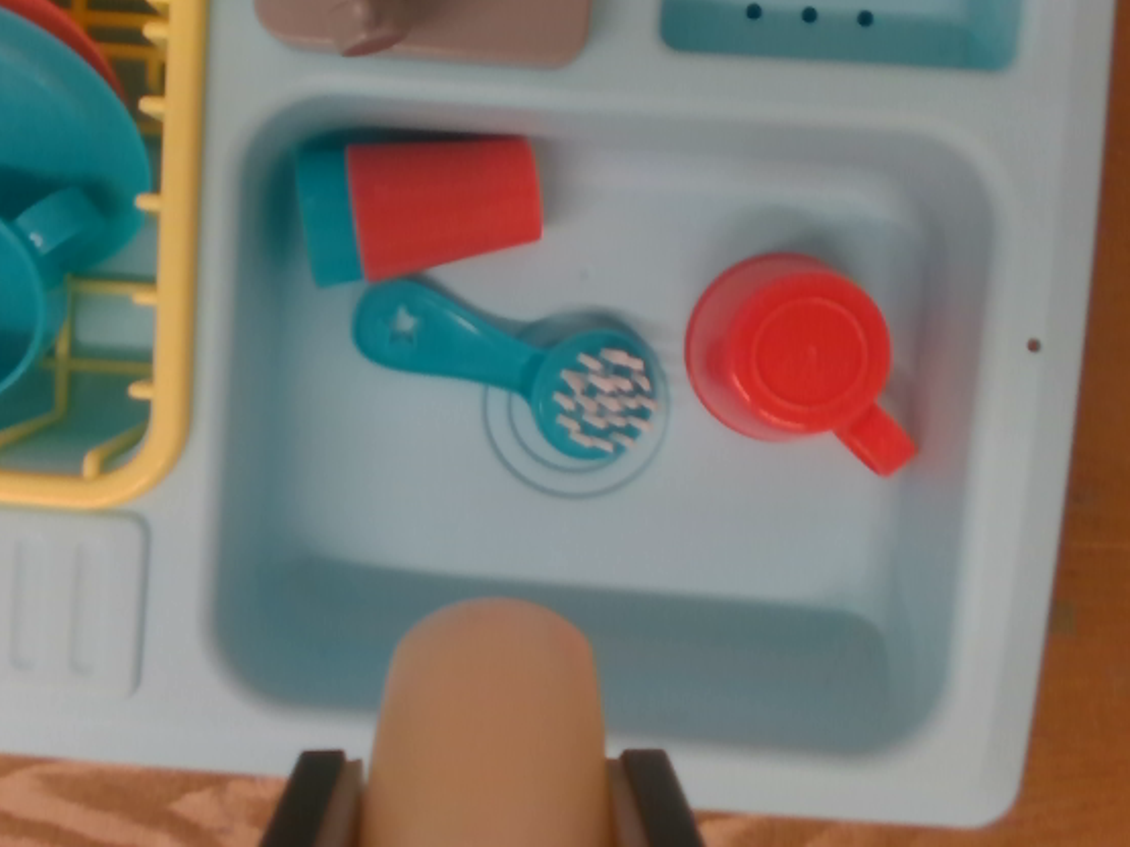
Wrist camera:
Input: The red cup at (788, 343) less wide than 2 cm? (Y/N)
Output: N
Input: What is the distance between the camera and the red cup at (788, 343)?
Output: 34.6 cm
